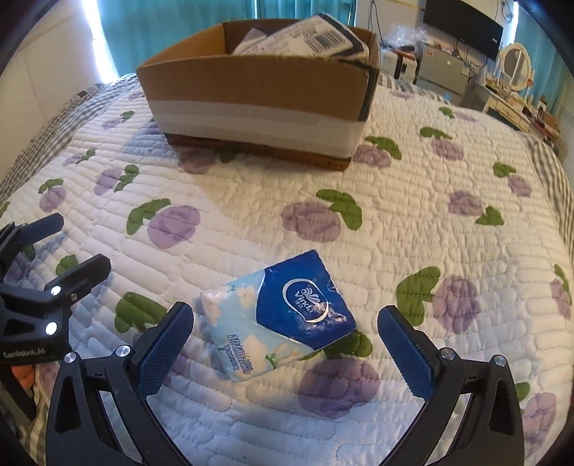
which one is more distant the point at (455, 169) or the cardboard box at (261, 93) point at (455, 169)
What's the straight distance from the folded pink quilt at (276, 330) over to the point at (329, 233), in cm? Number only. Folded pink quilt not found.
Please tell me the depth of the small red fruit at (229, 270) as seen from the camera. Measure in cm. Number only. Not in frame.
